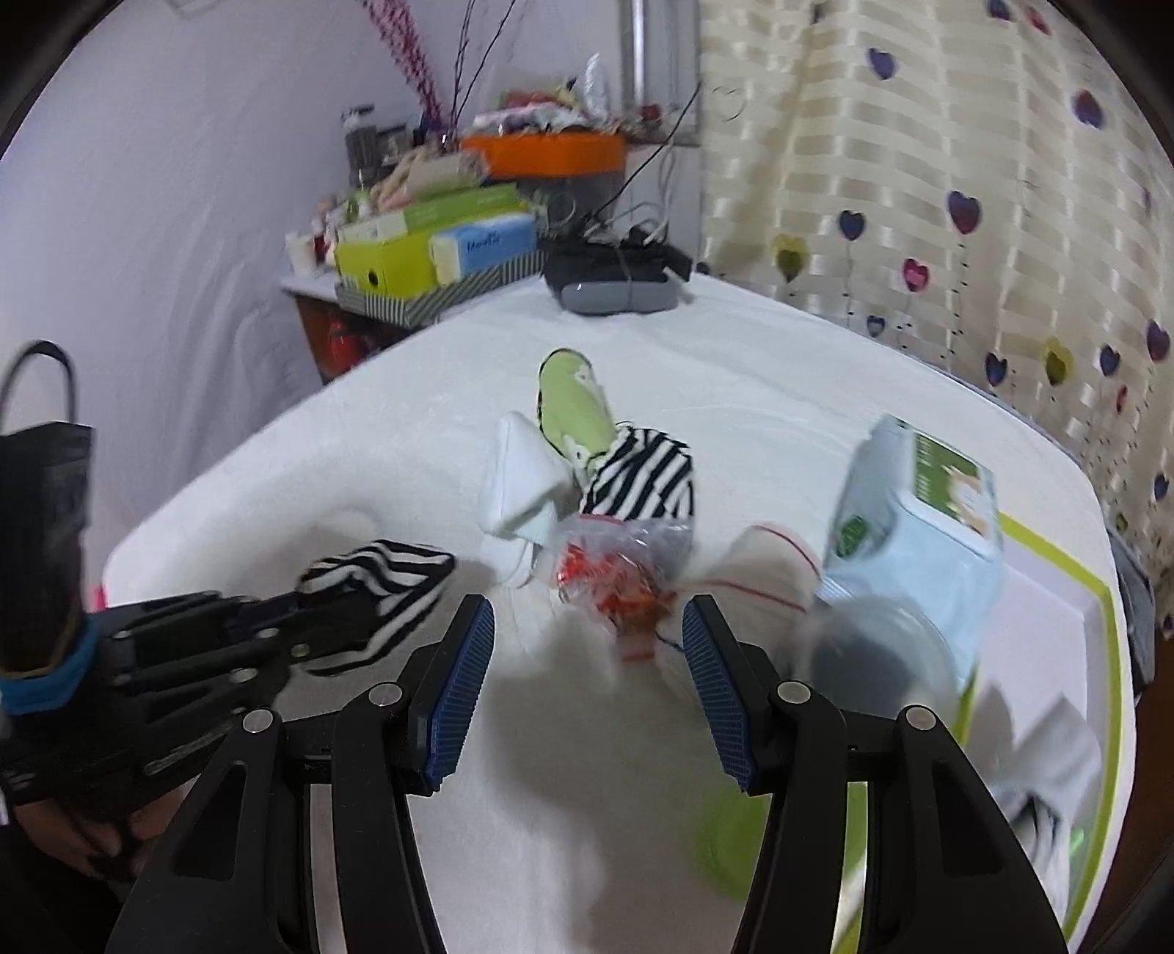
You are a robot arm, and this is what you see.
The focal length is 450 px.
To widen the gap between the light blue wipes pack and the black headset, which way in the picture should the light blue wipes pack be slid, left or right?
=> Right
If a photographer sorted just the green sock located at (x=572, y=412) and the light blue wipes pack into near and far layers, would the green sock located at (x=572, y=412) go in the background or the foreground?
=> The background
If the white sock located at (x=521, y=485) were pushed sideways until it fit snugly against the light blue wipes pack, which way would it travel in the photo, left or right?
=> Right
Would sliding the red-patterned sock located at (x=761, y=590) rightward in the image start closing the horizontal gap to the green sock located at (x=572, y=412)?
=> No
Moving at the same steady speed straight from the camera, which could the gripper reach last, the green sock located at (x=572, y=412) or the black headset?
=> The black headset
